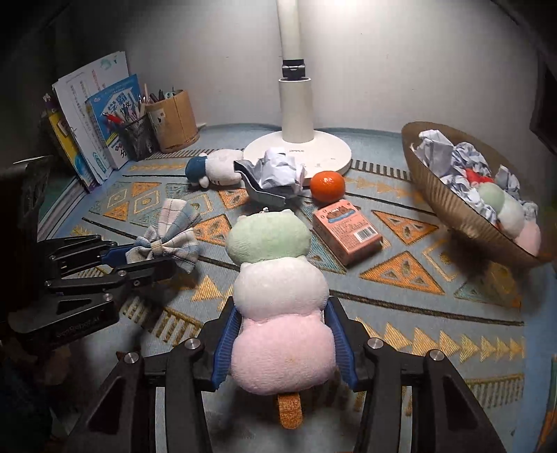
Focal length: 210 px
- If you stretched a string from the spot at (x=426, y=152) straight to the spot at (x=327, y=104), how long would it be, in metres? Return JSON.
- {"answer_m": 0.199}
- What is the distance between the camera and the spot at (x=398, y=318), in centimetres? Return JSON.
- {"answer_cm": 15.1}
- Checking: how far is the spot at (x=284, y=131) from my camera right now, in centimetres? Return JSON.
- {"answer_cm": 30.5}
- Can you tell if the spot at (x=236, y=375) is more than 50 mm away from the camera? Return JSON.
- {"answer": true}
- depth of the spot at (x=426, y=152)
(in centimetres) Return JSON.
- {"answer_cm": 19.6}
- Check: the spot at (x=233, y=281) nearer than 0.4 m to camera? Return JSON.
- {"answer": true}
